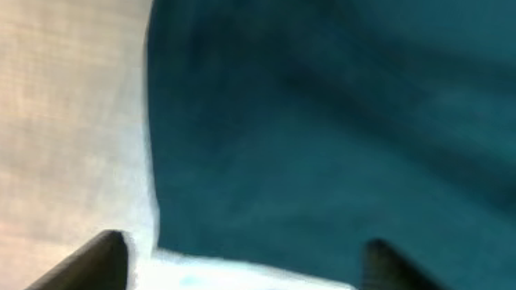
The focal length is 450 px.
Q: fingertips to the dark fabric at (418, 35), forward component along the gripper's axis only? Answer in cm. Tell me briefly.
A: The dark fabric at (418, 35): 8.8 centimeters.
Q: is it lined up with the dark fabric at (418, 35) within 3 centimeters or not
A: No.
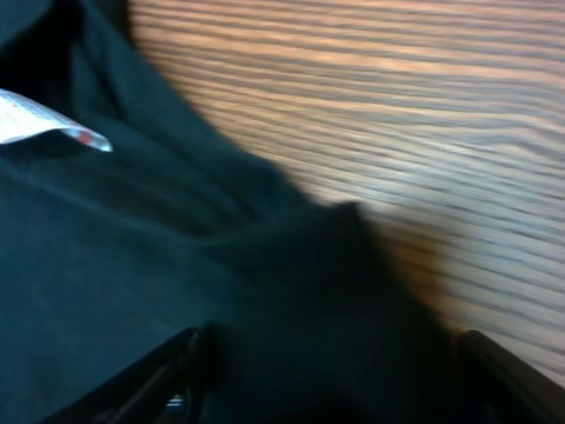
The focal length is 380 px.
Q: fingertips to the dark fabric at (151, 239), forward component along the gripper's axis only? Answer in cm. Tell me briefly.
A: The dark fabric at (151, 239): 3.2 centimeters.
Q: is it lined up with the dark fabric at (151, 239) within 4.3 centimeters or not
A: No.
